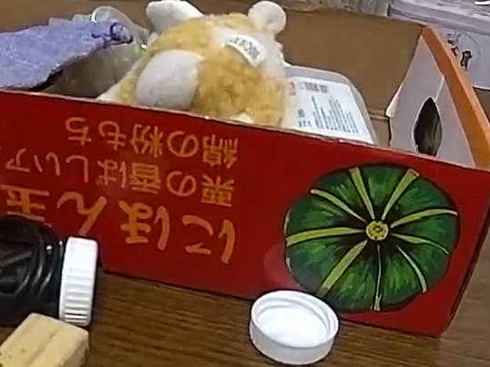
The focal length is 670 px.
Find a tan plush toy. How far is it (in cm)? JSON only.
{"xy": [211, 69], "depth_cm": 20.7}
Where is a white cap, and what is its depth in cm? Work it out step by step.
Pixel: (294, 327)
Edge pixels: (248, 320), (336, 336)
Size in pixels = √((336 − 248)² + (336 − 320)²) = 89 px
Actual size ≈ 3.0 cm
Distance from the camera = focal length × actual size / size in pixels = 670 × 3.0 / 89 = 22.6 cm
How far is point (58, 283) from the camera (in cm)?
22.2
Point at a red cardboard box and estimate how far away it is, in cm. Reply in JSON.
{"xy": [112, 187], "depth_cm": 23.2}
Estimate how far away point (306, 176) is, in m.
0.210
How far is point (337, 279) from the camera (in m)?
0.230
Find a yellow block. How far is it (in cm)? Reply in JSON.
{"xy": [35, 363], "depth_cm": 19.9}
